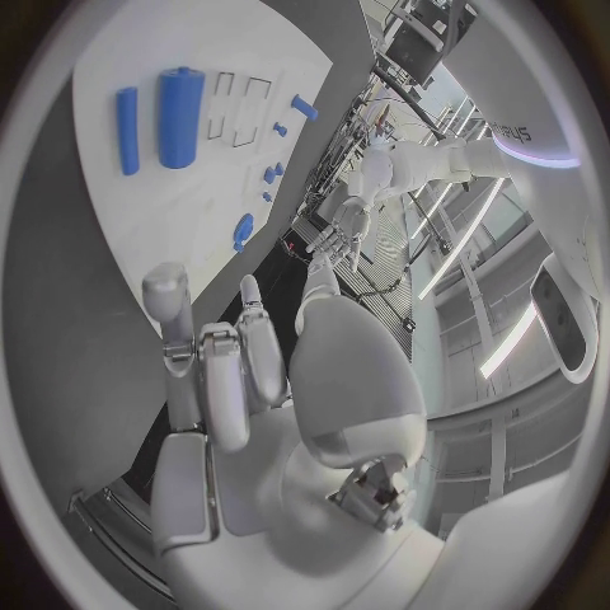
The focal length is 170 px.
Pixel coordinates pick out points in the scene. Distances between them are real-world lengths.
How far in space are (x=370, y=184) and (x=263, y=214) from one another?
0.935ft

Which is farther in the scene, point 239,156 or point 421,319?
point 421,319

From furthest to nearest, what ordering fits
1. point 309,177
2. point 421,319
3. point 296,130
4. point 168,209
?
point 421,319 > point 309,177 > point 296,130 > point 168,209

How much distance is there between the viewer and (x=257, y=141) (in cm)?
20.4

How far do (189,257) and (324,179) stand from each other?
0.808m

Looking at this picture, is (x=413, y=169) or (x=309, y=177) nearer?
(x=413, y=169)

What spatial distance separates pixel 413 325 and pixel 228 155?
1421 mm

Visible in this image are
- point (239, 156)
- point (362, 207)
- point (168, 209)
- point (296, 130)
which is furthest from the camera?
point (362, 207)

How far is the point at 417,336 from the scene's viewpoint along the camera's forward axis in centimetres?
204.3

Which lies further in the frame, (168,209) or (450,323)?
(450,323)

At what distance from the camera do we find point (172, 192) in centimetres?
13.2

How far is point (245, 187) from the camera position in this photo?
0.268 meters

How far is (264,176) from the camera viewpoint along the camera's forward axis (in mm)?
292

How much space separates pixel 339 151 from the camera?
0.685 meters

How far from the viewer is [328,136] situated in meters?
0.529

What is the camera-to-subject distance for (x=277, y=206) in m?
0.544

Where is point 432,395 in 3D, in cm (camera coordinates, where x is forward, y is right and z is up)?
(182.1, 183.9, -100.5)

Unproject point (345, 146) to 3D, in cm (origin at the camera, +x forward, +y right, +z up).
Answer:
(66.8, 21.7, 60.3)

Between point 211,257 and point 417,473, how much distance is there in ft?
7.388

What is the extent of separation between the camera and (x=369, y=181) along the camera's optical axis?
12.93 inches

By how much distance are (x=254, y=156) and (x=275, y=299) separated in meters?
0.921

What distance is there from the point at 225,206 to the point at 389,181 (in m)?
0.352

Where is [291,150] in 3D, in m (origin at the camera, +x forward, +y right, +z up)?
(0.330, -0.018, 0.281)
